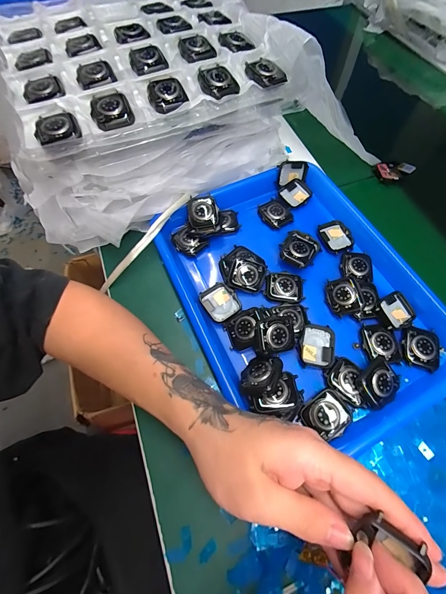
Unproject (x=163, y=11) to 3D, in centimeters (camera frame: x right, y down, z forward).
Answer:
(-7.6, -38.1, 35.9)

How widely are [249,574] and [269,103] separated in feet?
1.46

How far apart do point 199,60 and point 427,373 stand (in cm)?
42.3

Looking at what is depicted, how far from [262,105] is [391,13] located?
23.06 inches

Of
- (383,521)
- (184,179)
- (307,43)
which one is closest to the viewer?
(383,521)

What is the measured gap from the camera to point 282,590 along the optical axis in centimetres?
24.8

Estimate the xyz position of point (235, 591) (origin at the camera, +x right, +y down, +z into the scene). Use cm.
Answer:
(1.2, 22.9, 25.0)

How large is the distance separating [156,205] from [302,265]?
19.2 centimetres

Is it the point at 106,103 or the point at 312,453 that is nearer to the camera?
the point at 312,453

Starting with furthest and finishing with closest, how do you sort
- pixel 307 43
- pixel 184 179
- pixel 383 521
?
pixel 184 179
pixel 307 43
pixel 383 521

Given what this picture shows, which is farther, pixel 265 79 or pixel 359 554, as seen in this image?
pixel 265 79

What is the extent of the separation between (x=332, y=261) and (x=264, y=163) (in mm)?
165

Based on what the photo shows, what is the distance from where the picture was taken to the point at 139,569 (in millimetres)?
378

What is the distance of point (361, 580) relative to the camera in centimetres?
15.8

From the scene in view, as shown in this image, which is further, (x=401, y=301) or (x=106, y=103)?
(x=401, y=301)

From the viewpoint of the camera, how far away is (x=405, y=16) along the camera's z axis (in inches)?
21.30

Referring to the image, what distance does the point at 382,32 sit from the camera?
590 mm

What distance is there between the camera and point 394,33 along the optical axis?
1.883 ft

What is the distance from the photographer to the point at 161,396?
9.24 inches

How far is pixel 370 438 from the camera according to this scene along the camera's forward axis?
0.26 metres

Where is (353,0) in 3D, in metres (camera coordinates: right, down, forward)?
(0.334, -0.759, 0.648)

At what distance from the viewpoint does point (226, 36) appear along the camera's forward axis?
1.078 ft

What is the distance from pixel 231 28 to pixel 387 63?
1.778 ft
